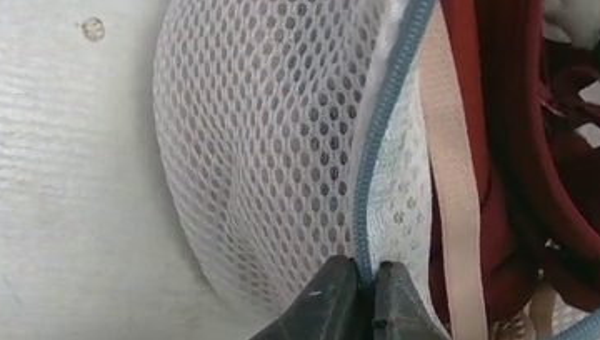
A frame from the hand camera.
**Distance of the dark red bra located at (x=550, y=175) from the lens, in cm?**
18.2

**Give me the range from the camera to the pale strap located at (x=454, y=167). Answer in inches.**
6.1

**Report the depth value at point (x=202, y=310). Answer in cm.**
22.7

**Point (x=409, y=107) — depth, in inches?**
5.5

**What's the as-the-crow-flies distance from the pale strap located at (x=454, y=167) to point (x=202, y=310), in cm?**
10.5

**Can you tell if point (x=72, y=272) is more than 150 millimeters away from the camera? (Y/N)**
Y

